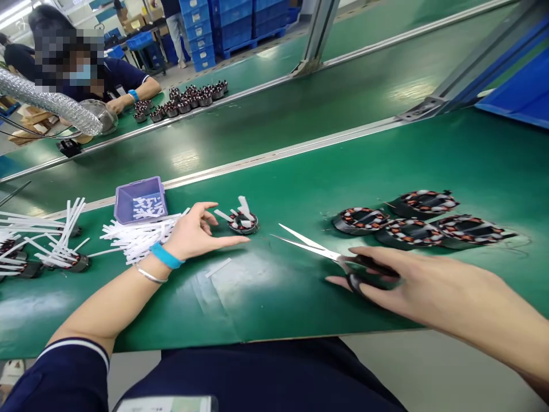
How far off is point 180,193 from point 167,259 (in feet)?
0.782

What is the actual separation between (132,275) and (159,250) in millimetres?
65

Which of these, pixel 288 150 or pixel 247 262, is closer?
pixel 247 262

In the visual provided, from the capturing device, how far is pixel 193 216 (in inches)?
10.41

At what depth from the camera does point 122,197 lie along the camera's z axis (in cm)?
33.1

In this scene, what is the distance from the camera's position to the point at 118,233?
1.006 ft

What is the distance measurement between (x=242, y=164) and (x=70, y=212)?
451 mm

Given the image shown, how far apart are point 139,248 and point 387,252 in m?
0.354

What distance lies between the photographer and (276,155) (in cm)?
50.5

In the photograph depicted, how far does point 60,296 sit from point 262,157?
631mm

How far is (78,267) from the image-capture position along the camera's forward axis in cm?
23.8

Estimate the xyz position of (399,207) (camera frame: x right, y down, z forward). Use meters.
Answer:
(0.166, 0.002, 0.419)

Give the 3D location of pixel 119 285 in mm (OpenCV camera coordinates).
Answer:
(-195, 155, 193)

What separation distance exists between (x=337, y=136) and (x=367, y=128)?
62mm

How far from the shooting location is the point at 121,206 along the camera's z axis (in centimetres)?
31.9

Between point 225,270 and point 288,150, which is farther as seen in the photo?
point 288,150

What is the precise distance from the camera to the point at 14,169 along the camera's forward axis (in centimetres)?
47.9

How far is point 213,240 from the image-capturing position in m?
0.268

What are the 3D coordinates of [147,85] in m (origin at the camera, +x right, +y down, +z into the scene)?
(-0.536, -0.795, 0.718)

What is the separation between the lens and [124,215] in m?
0.321
